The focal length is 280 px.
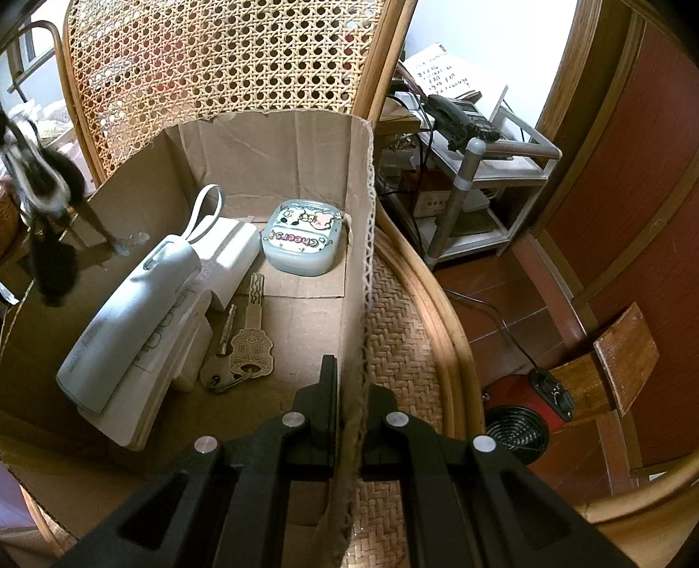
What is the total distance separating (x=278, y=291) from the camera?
0.199 meters

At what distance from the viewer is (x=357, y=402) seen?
7.6 cm

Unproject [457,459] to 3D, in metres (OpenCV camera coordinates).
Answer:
(0.030, 0.048, 0.063)

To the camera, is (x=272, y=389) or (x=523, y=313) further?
(x=523, y=313)

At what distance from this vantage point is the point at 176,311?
0.140 meters

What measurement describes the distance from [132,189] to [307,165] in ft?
0.431

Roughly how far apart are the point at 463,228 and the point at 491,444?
2.643ft

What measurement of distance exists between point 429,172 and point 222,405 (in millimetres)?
696

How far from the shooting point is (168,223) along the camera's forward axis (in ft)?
0.632

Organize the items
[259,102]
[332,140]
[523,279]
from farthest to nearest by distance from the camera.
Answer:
[523,279] > [259,102] > [332,140]

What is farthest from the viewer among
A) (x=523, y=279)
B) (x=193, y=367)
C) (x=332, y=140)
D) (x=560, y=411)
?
(x=523, y=279)

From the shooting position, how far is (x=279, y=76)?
200 millimetres

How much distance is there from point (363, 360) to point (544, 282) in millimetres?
1002

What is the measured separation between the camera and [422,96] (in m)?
0.582

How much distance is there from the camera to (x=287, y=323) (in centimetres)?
18.7

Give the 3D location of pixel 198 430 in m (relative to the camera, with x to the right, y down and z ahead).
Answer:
(-0.093, 0.090, 0.139)

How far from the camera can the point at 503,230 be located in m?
0.783

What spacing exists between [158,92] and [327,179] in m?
0.214

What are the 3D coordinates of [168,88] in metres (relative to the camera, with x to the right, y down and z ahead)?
(-0.180, -0.200, 0.188)

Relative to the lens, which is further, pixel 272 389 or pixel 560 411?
pixel 560 411

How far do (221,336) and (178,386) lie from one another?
1.83 inches

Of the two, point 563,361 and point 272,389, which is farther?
point 563,361

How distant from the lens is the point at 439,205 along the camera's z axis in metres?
0.730
